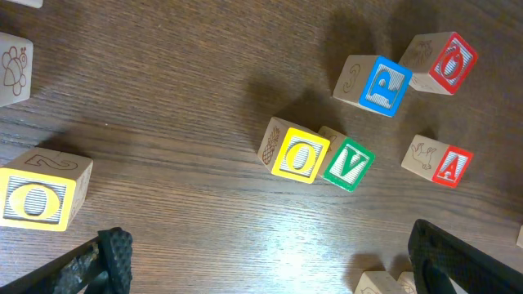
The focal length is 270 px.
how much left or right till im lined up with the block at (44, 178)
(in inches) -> Roughly 4.0 in to the left.
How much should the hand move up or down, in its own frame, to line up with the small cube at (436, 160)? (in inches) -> Move the gripper 0.9 in down.
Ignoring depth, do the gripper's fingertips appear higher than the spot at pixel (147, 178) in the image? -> No.
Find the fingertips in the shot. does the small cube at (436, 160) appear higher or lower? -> In the shot, the small cube at (436, 160) appears higher than the fingertips.
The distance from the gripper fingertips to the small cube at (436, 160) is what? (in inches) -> Distance is 6.7 in.
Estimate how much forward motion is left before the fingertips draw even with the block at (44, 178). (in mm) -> 33 mm more.
